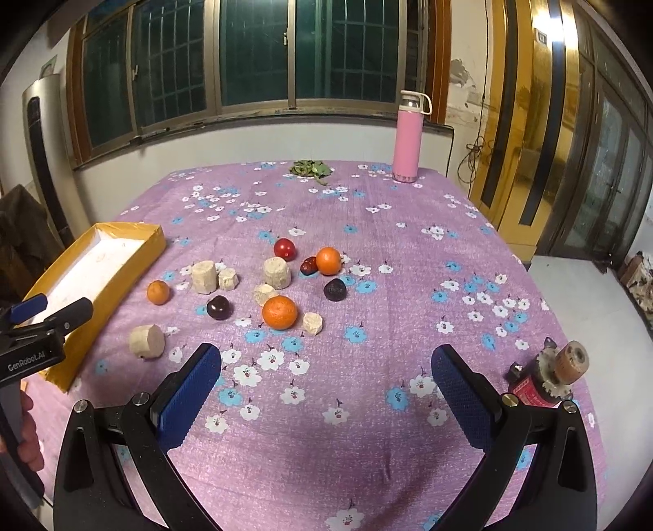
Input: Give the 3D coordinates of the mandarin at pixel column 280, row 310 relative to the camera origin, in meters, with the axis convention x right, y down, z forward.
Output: (-0.043, 0.037, 0.242)
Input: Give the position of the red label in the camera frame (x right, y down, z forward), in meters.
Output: (0.187, 0.109, 0.158)
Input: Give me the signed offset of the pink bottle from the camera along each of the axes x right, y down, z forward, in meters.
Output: (0.206, -0.376, 0.481)
